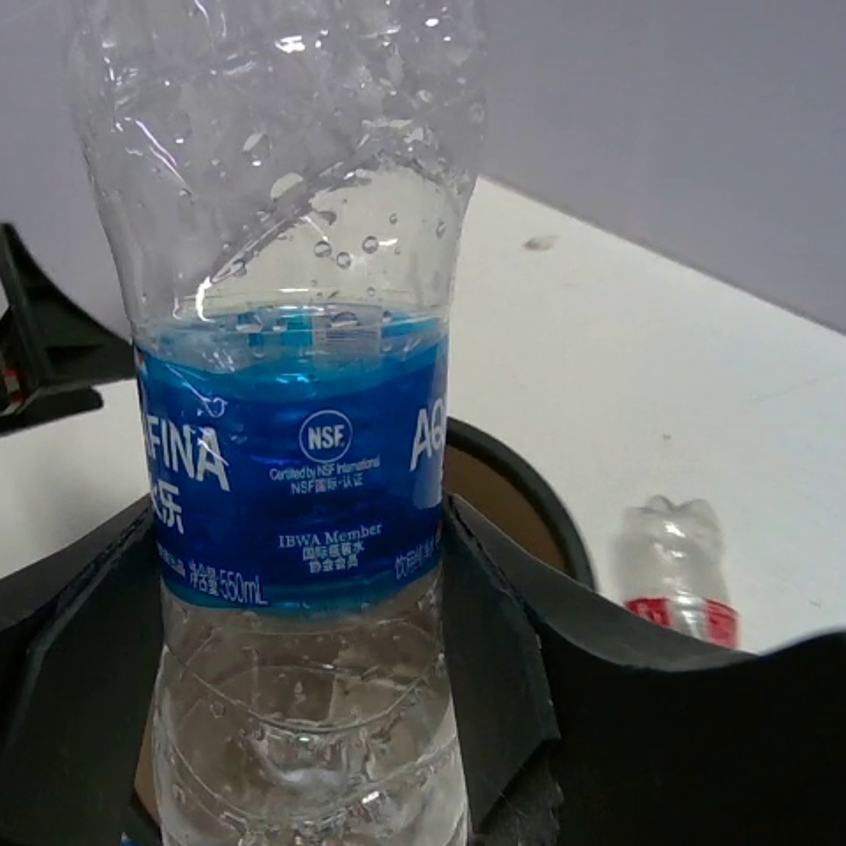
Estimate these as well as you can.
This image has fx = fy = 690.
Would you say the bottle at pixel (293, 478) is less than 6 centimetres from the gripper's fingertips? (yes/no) yes
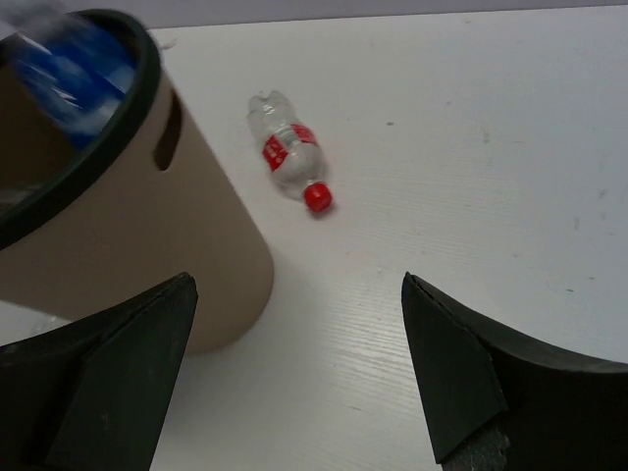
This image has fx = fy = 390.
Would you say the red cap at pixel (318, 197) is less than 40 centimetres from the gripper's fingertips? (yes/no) yes
